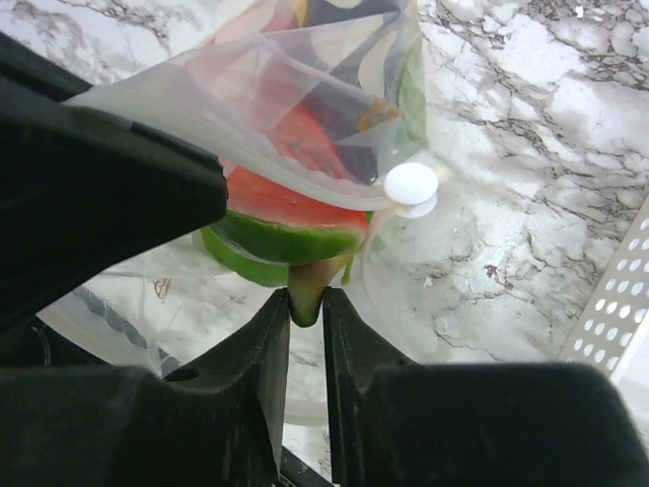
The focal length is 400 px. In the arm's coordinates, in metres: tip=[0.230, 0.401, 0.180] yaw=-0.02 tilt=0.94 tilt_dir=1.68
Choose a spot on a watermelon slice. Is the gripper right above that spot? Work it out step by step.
Watermelon slice: pixel (294, 215)
Going straight down, the gripper lands at: (312, 298)
Error right in the image ≈ 0.000 m
Error up in the image ≈ 0.028 m
Image right, in the arm's axes = (cos(yaw), sin(yaw)) = (cos(-0.02), sin(-0.02)) = (1.000, -0.020)
Image up, in the arm's axes = (-sin(yaw), cos(yaw)) = (0.020, 1.000)
Move = error right × image right + error up × image up = 0.000 × (1.000, -0.020) + 0.028 × (0.020, 1.000) = (0.001, 0.028) m
New position = tip + move = (0.230, 0.401) + (0.001, 0.028) = (0.231, 0.429) m
Distance to move = √(0.001² + 0.028²) = 0.028 m
Lined up (within 0.02 m)? 0.028 ≥ 0.02, so no
